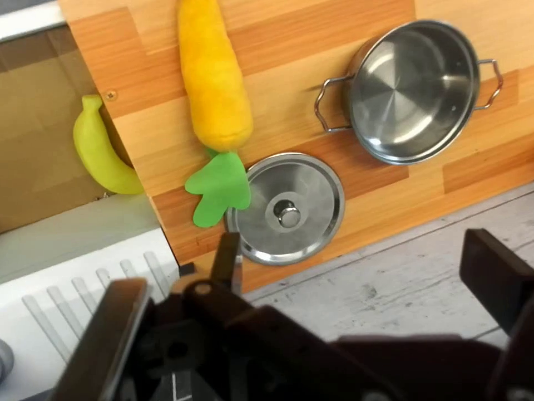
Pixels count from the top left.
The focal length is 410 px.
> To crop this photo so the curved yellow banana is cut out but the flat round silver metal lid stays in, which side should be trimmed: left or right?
left
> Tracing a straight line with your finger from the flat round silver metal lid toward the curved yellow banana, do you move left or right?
left
